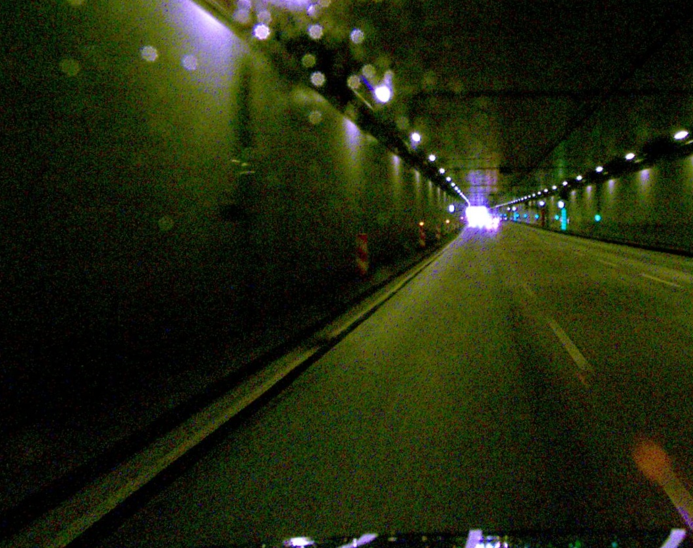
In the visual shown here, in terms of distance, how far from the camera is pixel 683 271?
16.0 m

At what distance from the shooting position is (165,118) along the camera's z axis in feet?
22.8

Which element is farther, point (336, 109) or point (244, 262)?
point (336, 109)

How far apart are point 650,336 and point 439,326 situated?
3.29 metres

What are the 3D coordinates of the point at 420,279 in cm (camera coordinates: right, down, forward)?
(224, 17, 1748)

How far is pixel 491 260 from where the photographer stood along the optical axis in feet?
76.5

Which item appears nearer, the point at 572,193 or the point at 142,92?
the point at 142,92

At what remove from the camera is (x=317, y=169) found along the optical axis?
42.1 feet

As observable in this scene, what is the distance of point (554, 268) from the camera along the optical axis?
1865cm

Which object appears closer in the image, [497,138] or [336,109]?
[336,109]

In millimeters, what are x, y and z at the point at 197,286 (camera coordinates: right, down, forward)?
(-1697, 126, 7841)

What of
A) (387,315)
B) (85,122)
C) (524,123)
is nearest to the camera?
(85,122)

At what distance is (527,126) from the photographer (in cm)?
2137

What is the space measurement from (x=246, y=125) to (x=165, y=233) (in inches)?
109

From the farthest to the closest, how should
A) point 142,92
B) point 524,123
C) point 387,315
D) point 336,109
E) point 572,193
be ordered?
point 572,193, point 524,123, point 336,109, point 387,315, point 142,92

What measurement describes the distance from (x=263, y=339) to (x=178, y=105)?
3.23 meters

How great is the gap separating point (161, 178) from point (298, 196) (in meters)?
4.86

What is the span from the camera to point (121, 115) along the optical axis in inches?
243

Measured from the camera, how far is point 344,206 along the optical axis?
1521 cm

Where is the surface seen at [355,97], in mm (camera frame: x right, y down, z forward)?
(278, -4190, 14257)

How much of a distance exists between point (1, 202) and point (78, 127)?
3.55ft

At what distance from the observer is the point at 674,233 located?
25539 millimetres

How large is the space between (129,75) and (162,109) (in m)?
0.64
